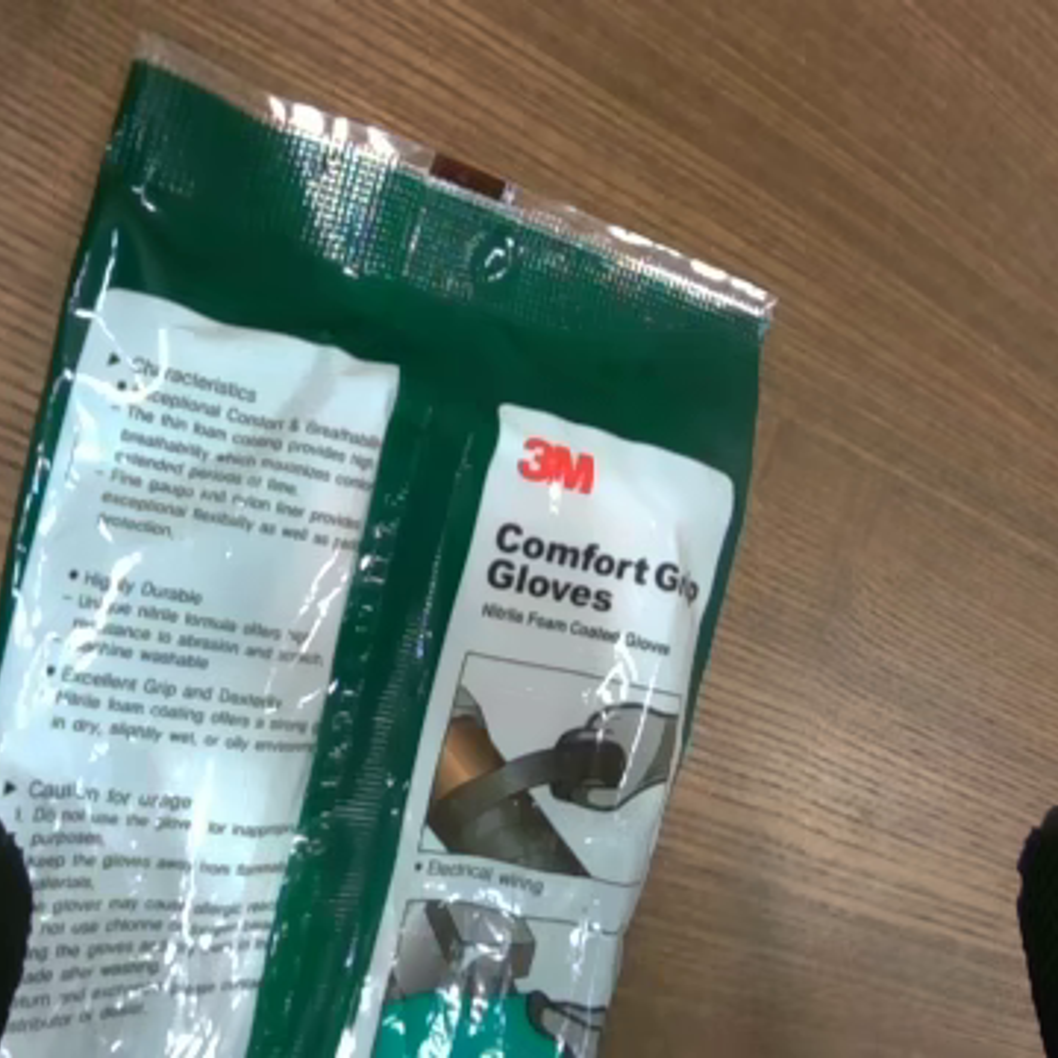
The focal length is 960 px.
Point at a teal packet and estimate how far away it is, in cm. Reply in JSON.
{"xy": [389, 456], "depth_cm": 17.2}
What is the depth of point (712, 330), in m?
0.213
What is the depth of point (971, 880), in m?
0.260
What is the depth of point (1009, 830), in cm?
26.5
